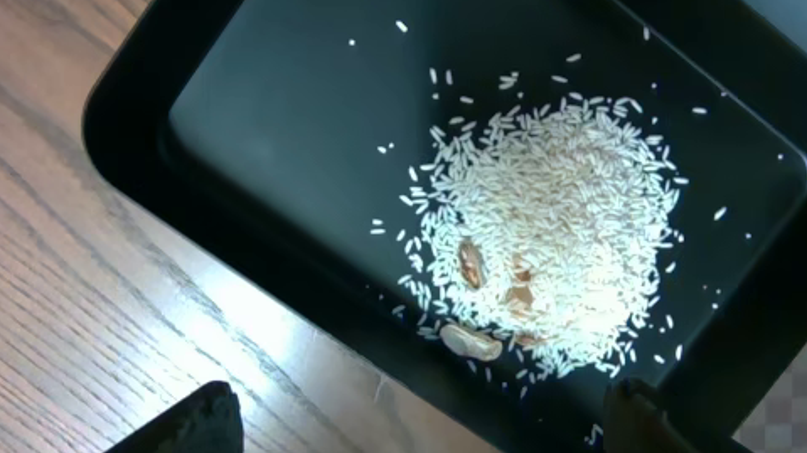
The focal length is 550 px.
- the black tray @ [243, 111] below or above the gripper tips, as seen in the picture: Above.
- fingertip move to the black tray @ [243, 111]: Left by 7 cm, then up by 1 cm, then forward by 15 cm.
